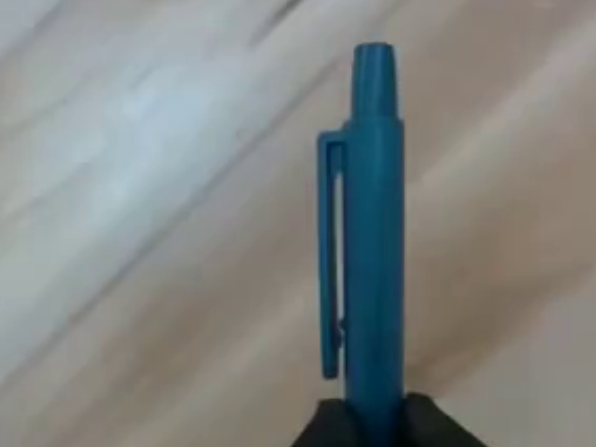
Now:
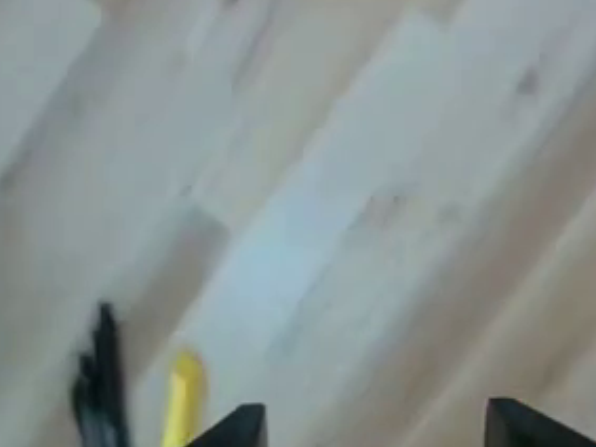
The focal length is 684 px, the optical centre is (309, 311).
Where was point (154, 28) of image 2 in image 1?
out of view
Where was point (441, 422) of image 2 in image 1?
[192, 433]
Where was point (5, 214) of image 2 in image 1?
out of view
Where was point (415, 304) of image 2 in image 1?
[180, 184]
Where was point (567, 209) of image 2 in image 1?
[528, 44]
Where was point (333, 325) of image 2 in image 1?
[1, 197]
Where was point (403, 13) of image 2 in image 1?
out of view
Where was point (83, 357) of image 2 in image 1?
out of view
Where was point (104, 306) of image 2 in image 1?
out of view
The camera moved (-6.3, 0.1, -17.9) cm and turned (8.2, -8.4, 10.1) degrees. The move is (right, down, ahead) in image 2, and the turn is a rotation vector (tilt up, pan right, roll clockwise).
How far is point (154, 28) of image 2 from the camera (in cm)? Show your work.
In image 1: out of view, so can't triangulate
Estimated depth ≈ 36.5 cm
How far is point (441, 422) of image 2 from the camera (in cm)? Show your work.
In image 1: (192, 433)
Lens distortion: small
With the camera's turn undone = (192, 433) rotated by (-8.2, 8.4, -10.1) degrees = (323, 545)
Shift in y = 545 - 422 = 123 px
Pixels from centre = 545 - 311 = 234 px
Depth = (focal length · move down - pixels from centre · move ahead) / shift = (684 · 0.1 - 234 · (-17.9)) / 123 = (68.4 - (-4188.6)) / 123 = 4257 / 123 = 34.6 cm
